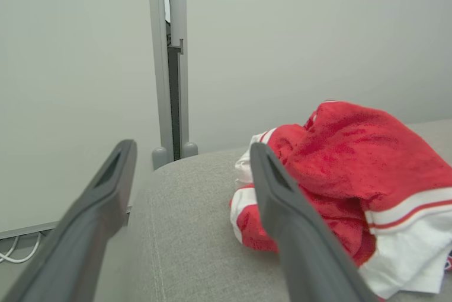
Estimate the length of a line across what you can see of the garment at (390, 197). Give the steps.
True size ≈ 15.7 cm
Edge pixels: (317, 108), (446, 266)
Size in the image = sqrt((446 - 317)^2 + (266 - 108)^2) = 204 px
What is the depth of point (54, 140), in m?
0.66
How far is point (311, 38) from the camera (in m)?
0.74
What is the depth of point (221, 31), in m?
0.67
